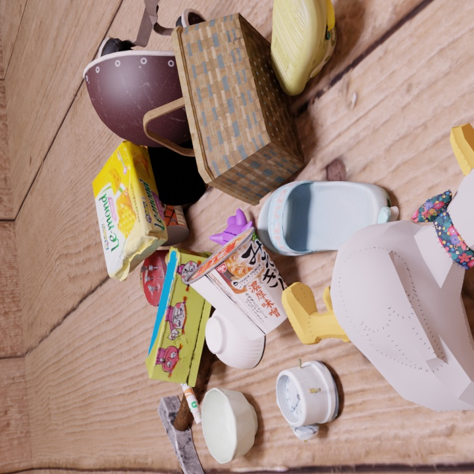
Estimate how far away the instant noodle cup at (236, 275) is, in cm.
85.2
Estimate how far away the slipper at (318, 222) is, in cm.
77.6
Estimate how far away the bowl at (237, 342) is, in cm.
97.6
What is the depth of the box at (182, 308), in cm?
104.3
